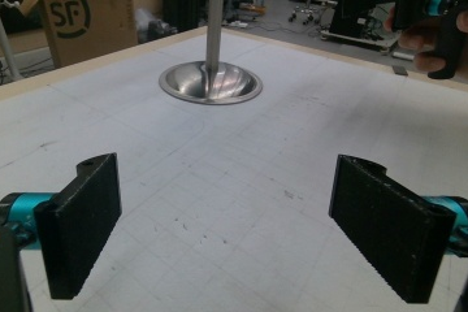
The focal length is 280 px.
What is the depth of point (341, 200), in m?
0.099
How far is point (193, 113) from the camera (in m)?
0.338
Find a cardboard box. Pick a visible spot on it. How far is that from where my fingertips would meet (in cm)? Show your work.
Where the fingertips would meet: at (221, 174), depth: about 11.4 cm
Cardboard box: at (89, 26), depth: about 171.2 cm
Forward = object depth - fingertip depth = 171.2 - 11.4 = 159.8 cm
Right of the fingertips: about -67.3 cm
Down from the fingertips: about -79.8 cm
Straight-line distance = sqrt(forward^2 + right^2 + down^2) = sqrt(159.8^2 + (-67.3)^2 + (-79.8)^2) = 190.9 cm
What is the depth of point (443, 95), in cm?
41.2
